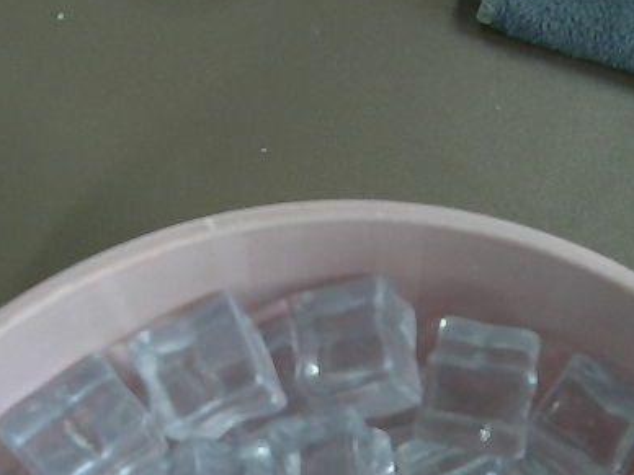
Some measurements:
Input: Checking: how far is the point at (183, 304) from my camera right now?
Output: 150 mm.
Input: What distance separates the ice at (353, 345) from the camera?
Output: 152 mm.
Input: how far away is the point at (10, 128) from the camera in this shot
Output: 229 mm.
Input: In this photo, does the point at (183, 260) lie less than 60 mm from the point the shot was taken from? True or false?
Output: False.
Input: Which of these two is further from the camera: the point at (260, 276), the point at (430, 85)?
Output: The point at (430, 85).
Input: How distant is the ice at (353, 345) from the point at (17, 57)?
Output: 150 mm.
Input: Distance of the point at (183, 260) relative to the point at (402, 54)?
Output: 140 mm.
